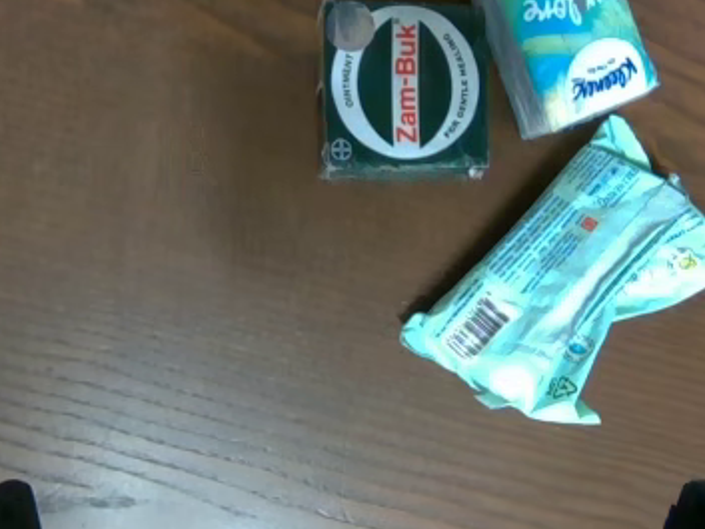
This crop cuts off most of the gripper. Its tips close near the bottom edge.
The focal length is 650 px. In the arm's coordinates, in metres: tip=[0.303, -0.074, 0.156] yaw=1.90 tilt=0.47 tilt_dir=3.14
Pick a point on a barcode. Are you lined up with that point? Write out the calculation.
Barcode: pixel (486, 322)
Going straight down, the gripper lands at: (280, 370)
Error right in the picture ≈ 0.076 m
Error up in the picture ≈ 0.022 m
Picture right, in the arm's axes = (cos(yaw), sin(yaw)) = (cos(1.90), sin(1.90)) = (-0.323, 0.946)
Picture up, in the arm's axes = (-sin(yaw), cos(yaw)) = (-0.946, -0.323)
Move = error right × picture right + error up × picture up = 0.076 × (-0.323, 0.946) + 0.022 × (-0.946, -0.323) = (-0.045, 0.065) m
Target = tip + move = (0.303, -0.074) + (-0.045, 0.065) = (0.258, -0.009) m
Distance to move = √((-0.045)² + 0.065²) = 0.079 m
Lined up (within 0.02 m)? 0.079 ≥ 0.02, so no
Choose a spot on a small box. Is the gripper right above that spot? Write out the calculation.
Small box: pixel (406, 48)
Going straight down, the gripper lands at: (280, 370)
Error right in the picture ≈ 0.044 m
Error up in the picture ≈ 0.121 m
Picture right, in the arm's axes = (cos(yaw), sin(yaw)) = (cos(1.90), sin(1.90)) = (-0.323, 0.946)
Picture up, in the arm's axes = (-sin(yaw), cos(yaw)) = (-0.946, -0.323)
Move = error right × picture right + error up × picture up = 0.044 × (-0.323, 0.946) + 0.121 × (-0.946, -0.323) = (-0.129, 0.003) m
Target = tip + move = (0.303, -0.074) + (-0.129, 0.003) = (0.174, -0.071) m
Distance to move = √((-0.129)² + 0.003²) = 0.129 m
Lined up (within 0.02 m)? 0.129 ≥ 0.02, so no
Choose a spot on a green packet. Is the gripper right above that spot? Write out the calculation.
Green packet: pixel (614, 250)
Going straight down, the gripper lands at: (280, 370)
Error right in the picture ≈ 0.121 m
Error up in the picture ≈ 0.048 m
Picture right, in the arm's axes = (cos(yaw), sin(yaw)) = (cos(1.90), sin(1.90)) = (-0.323, 0.946)
Picture up, in the arm's axes = (-sin(yaw), cos(yaw)) = (-0.946, -0.323)
Move = error right × picture right + error up × picture up = 0.121 × (-0.323, 0.946) + 0.048 × (-0.946, -0.323) = (-0.084, 0.099) m
Target = tip + move = (0.303, -0.074) + (-0.084, 0.099) = (0.219, 0.025) m
Distance to move = √((-0.084)² + 0.099²) = 0.130 m
Lined up (within 0.02 m)? 0.130 ≥ 0.02, so no
